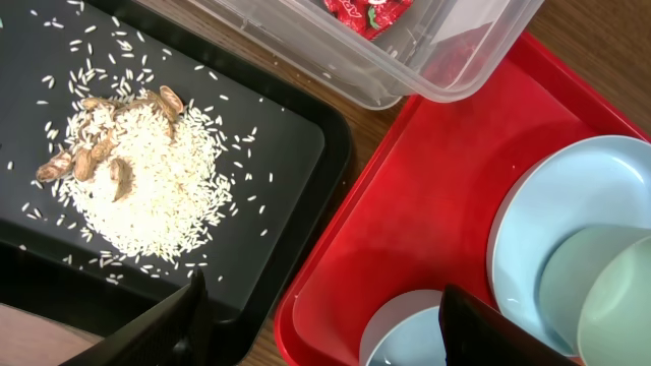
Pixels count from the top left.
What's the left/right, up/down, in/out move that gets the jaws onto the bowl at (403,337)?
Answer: 0.064 m to the right, 0.159 m down and 0.116 m forward
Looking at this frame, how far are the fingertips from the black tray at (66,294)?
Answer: ~0.204 m
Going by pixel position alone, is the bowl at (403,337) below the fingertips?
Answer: yes
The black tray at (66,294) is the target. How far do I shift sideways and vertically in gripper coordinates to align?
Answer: 0.166 m to the left and 0.083 m down
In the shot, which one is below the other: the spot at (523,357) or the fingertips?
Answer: the spot at (523,357)
